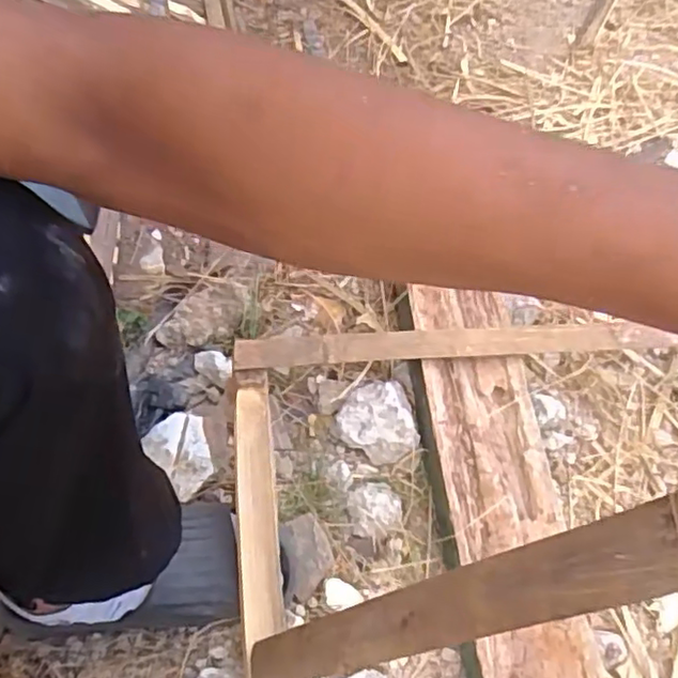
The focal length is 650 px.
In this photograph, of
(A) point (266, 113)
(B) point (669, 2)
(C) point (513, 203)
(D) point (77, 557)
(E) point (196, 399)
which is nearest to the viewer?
(C) point (513, 203)

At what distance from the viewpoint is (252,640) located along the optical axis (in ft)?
1.723

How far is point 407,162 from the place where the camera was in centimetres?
20.0

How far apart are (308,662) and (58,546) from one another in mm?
186

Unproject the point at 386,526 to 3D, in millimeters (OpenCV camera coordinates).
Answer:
(46, 183, 629)

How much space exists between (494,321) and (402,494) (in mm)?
217

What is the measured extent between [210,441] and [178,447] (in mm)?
33

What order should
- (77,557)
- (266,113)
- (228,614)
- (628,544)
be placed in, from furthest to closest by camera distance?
(228,614), (77,557), (628,544), (266,113)

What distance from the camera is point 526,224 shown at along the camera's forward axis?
0.615ft

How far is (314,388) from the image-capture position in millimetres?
725

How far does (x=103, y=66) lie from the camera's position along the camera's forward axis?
0.213 m

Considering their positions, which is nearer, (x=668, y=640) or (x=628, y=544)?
(x=628, y=544)

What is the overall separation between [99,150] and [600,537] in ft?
0.821

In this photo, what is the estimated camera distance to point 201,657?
57.5cm

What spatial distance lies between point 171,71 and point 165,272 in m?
0.591

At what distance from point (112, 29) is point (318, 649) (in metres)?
0.388

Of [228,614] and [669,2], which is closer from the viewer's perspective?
[228,614]

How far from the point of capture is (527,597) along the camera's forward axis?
0.991 feet

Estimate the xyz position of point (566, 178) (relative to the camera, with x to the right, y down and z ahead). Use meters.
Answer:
(0.065, -0.046, 0.184)

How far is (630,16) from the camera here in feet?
3.948

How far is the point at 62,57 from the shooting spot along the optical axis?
211 mm

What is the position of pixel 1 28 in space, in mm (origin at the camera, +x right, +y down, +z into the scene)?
(-107, -99, 206)

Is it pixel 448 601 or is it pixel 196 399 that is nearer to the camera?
pixel 448 601
